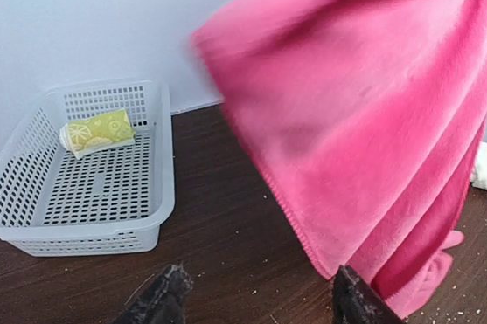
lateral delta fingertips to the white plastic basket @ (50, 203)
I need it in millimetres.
326 to the left

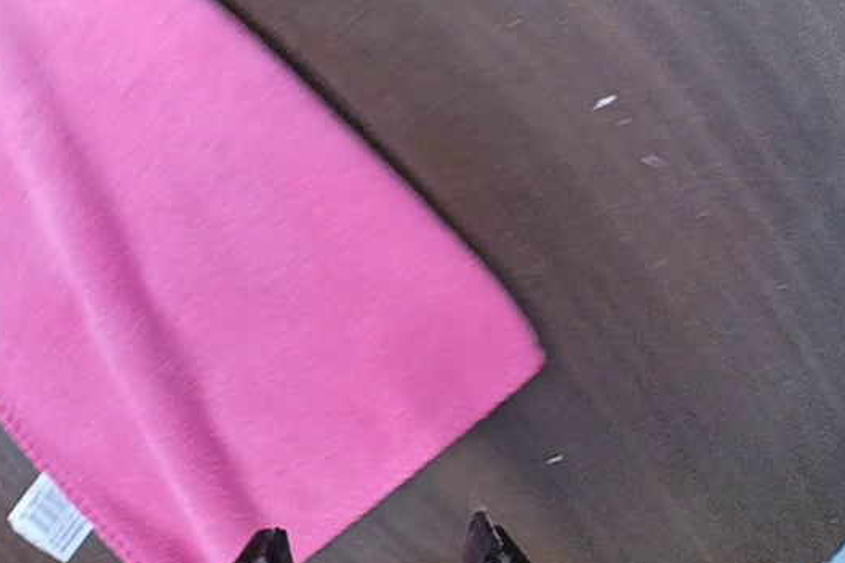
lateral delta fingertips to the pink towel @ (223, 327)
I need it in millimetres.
45 to the left

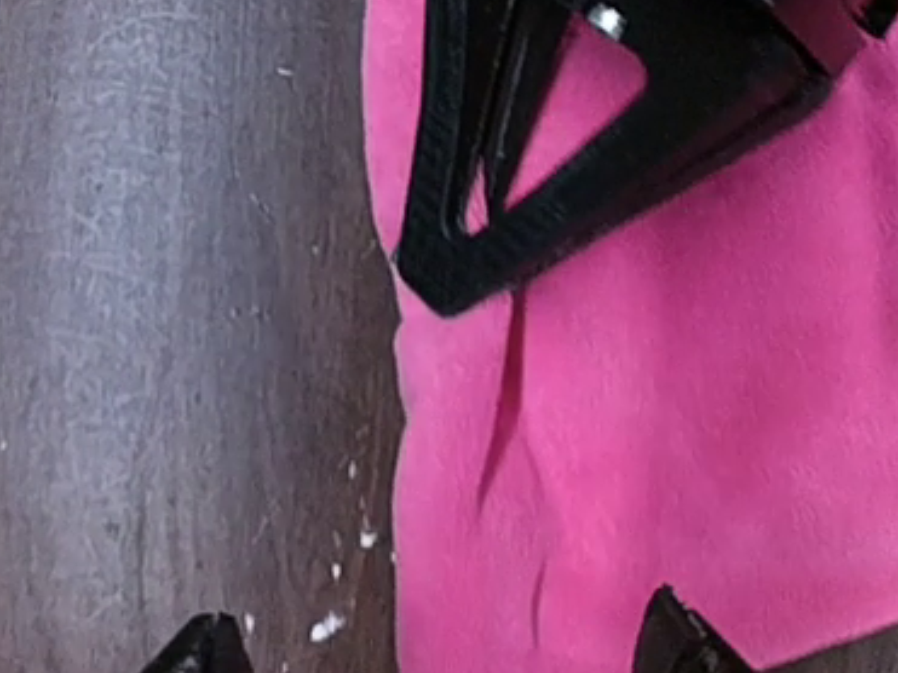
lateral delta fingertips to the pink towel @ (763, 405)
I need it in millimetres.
67 to the right

